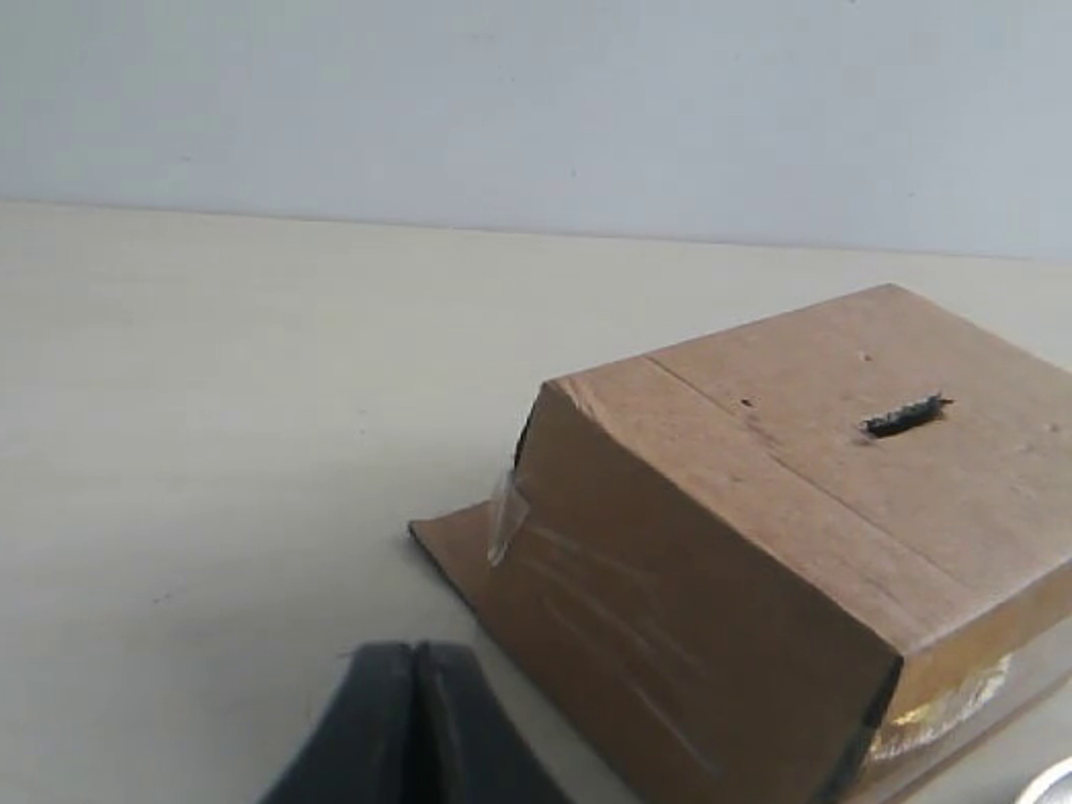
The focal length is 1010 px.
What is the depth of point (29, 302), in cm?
52.7
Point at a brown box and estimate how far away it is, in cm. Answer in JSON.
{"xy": [781, 606], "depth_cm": 25.4}
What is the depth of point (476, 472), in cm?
45.0
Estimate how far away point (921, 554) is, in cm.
26.3
